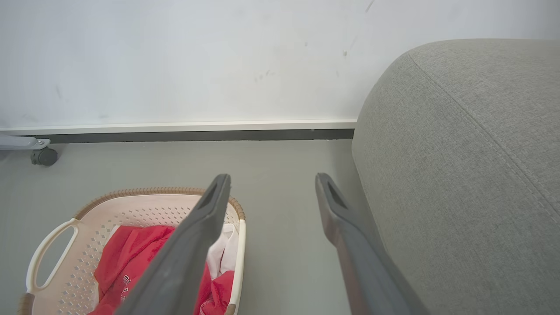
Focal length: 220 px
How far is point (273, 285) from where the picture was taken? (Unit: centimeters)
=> It's about 39.2 centimeters away.
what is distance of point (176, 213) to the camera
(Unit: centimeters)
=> Its depth is about 39.7 centimeters.
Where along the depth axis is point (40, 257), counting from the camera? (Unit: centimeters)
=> Roughly 28.5 centimeters from the viewpoint.
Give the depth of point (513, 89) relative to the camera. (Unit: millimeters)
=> I'd say 200 millimeters.
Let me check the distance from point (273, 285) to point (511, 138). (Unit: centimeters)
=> The distance is about 38.3 centimeters.
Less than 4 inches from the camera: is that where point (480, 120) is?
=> No
